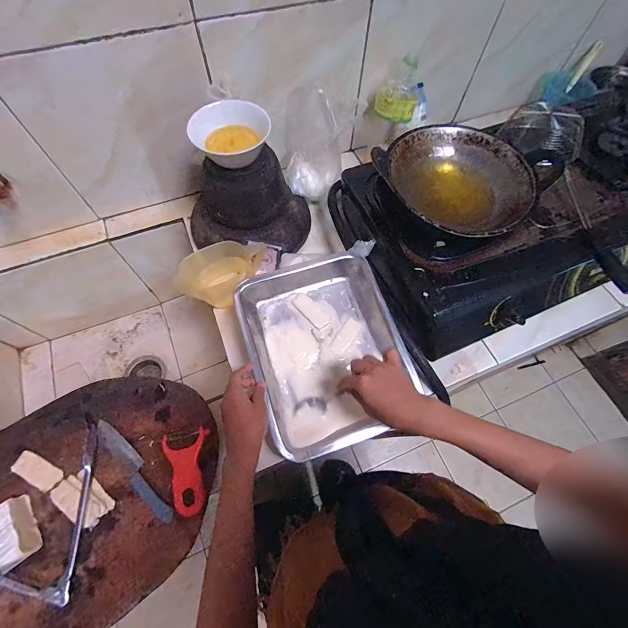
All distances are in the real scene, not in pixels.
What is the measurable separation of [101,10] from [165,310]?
635mm

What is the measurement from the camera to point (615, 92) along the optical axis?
0.870m

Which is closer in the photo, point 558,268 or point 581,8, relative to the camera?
point 558,268

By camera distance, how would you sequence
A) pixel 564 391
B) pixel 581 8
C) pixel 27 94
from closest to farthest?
pixel 27 94 → pixel 581 8 → pixel 564 391

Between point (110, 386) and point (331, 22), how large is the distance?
0.708 meters

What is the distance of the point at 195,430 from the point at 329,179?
52.2 centimetres

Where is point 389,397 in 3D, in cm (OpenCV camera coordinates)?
(9.2, 10.3, 39.6)

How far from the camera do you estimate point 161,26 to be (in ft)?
1.532

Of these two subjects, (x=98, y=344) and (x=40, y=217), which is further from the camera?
(x=98, y=344)

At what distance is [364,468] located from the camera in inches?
47.13

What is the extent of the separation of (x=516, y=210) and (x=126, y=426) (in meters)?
0.677

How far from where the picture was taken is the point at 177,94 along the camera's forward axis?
545 mm

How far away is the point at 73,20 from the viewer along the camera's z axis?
0.433m

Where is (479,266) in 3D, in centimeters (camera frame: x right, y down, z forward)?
(26.3, -7.5, 51.6)

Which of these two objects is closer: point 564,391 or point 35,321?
point 35,321

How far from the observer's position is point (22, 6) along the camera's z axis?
407 mm

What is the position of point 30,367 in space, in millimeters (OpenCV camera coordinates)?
(-734, 141, 830)

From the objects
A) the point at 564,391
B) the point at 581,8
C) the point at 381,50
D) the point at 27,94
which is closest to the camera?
the point at 27,94

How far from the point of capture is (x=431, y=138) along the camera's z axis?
22.42 inches

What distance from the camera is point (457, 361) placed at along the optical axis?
571 mm

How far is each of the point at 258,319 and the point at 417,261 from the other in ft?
0.931

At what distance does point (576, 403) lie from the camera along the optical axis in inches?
51.67

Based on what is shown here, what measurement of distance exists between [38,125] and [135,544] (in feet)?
2.113
